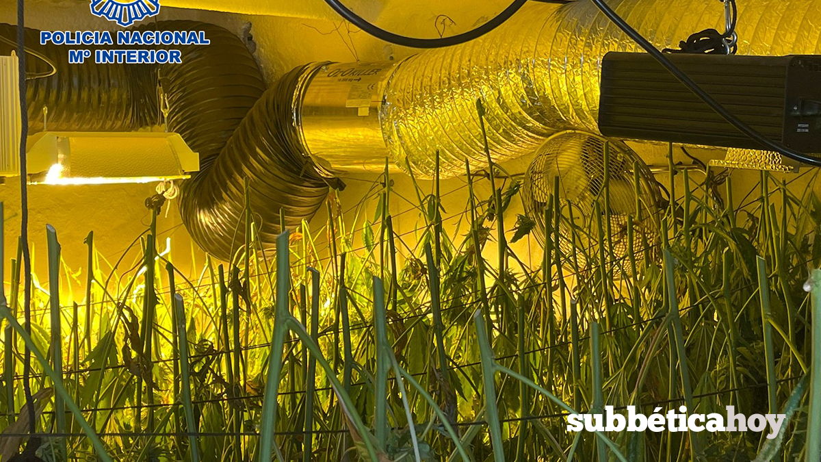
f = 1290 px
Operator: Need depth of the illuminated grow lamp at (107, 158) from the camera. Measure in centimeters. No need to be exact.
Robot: 358 centimeters
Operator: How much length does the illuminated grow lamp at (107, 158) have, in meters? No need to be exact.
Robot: 0.48 meters
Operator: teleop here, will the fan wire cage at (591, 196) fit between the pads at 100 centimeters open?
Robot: Yep
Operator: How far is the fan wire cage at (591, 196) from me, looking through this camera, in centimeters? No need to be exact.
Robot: 359 centimeters
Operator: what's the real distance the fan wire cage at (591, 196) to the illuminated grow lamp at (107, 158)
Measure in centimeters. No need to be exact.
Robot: 135 centimeters
